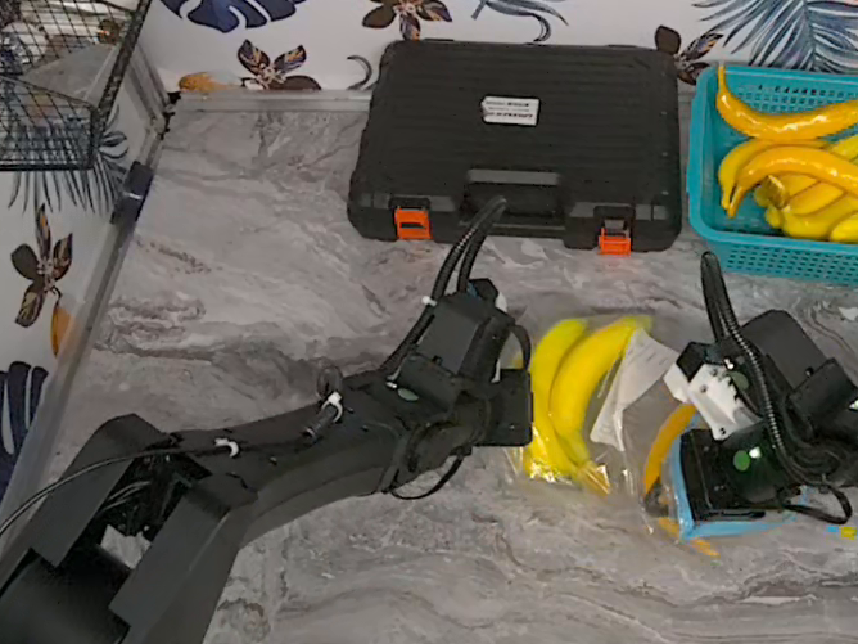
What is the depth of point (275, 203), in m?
1.140
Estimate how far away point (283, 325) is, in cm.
103.2
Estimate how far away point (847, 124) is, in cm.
113.0
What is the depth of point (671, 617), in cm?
84.4
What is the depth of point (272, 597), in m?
0.854
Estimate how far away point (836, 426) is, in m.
0.661
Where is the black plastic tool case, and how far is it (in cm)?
(509, 144), 110.3 cm
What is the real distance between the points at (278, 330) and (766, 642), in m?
0.575
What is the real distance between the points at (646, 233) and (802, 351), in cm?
36.8
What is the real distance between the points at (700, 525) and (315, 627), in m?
0.355
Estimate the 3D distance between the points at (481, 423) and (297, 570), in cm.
24.1
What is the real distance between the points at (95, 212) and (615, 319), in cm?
64.5
